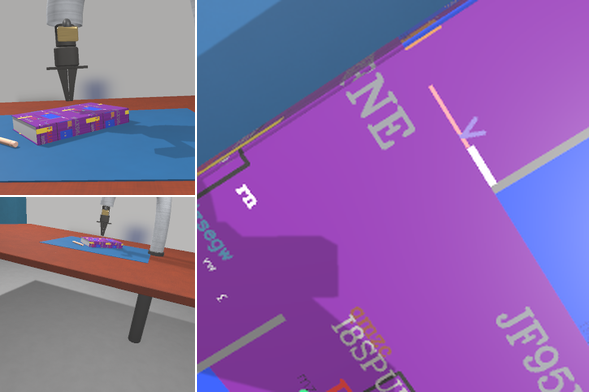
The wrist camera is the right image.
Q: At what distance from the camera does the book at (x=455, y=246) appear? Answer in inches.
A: 5.8 in
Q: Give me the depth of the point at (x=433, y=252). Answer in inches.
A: 5.8 in
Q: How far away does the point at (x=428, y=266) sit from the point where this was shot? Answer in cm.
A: 14.9 cm
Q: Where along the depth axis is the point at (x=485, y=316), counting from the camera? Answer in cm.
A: 15.3 cm
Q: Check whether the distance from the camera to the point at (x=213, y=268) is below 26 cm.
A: yep
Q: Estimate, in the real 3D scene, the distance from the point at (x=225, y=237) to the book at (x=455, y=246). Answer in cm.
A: 5.2 cm
